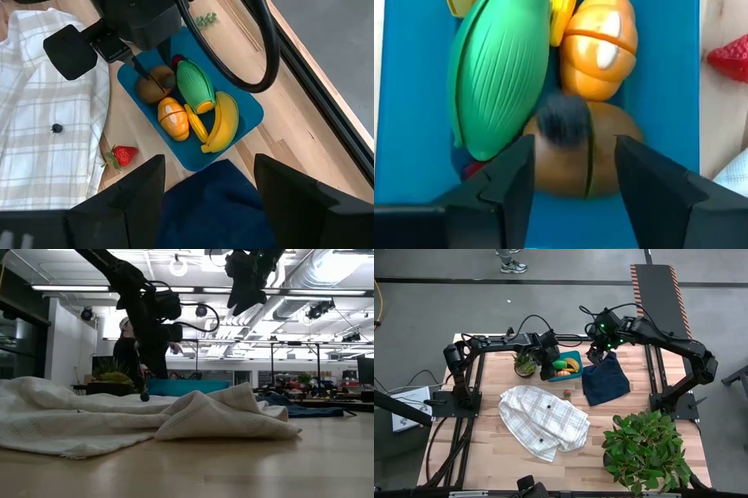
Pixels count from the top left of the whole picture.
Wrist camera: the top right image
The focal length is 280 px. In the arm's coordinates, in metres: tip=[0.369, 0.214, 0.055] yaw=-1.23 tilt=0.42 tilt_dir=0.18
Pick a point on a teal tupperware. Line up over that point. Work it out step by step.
Teal tupperware: at (416, 115)
Spot straight below the gripper: (573, 144)
Offset right in the picture: about -0.069 m
Offset up in the picture: about 0.014 m
Picture right, in the arm's axes = (cos(yaw), sin(yaw)) = (cos(-1.23), sin(-1.23)) = (0.334, -0.942)
Picture up, in the arm's axes = (-sin(yaw), cos(yaw)) = (0.942, 0.334)
Move = offset right * picture right + offset up * picture up = -0.069 * (0.334, -0.942) + 0.014 * (0.942, 0.334) = (-0.010, 0.070) m
Goal = tip + move = (0.369, 0.214) + (-0.010, 0.070) = (0.359, 0.284) m
Length of the move = sqrt((-0.010)^2 + 0.070^2) = 0.071 m
Lined up before the move (within 0.02 m)? 0.071 >= 0.02, so no
